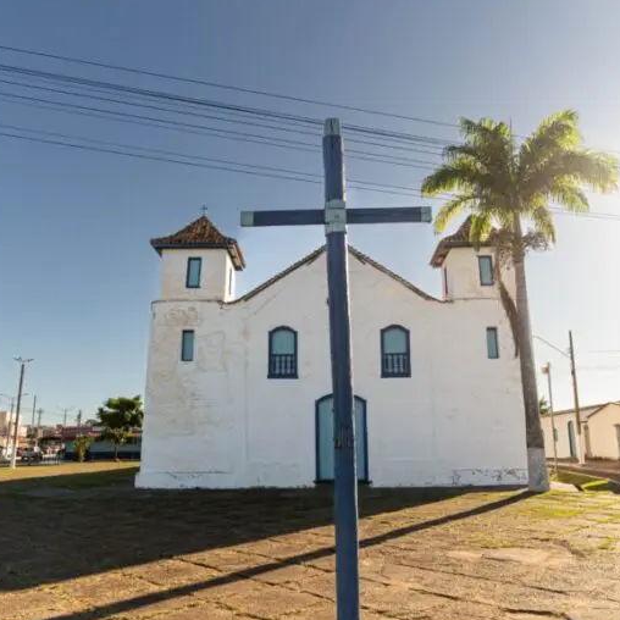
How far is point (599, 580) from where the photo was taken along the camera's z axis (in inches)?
196

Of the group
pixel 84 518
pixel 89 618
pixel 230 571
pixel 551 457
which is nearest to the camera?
pixel 89 618

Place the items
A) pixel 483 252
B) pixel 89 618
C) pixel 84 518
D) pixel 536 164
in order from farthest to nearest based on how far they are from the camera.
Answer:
pixel 483 252 > pixel 536 164 > pixel 84 518 > pixel 89 618

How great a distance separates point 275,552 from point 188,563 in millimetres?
1125

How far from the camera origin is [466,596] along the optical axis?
460 centimetres

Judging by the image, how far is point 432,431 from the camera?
1629cm

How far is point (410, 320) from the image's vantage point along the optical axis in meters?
17.2

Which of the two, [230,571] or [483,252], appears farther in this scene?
[483,252]

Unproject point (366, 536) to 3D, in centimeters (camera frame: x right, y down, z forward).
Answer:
(85, 338, 782)

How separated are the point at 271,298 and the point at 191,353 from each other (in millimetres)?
3174

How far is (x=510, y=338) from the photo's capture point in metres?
16.7

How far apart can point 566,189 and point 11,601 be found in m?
15.2

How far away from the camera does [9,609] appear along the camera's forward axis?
4512mm

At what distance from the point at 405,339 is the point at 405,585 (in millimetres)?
12358

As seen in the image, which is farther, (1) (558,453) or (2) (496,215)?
(1) (558,453)

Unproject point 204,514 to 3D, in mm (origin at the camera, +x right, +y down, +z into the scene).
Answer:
(-2101, 4086, 10588)

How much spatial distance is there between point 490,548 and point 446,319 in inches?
434

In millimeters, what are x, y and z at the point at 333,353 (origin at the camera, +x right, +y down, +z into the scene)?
(152, 274, 3326)

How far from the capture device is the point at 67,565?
615cm

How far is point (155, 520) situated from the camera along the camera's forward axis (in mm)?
9788

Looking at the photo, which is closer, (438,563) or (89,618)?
(89,618)

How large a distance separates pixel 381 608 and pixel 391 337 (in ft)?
42.9

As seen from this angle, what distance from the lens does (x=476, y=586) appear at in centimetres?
490
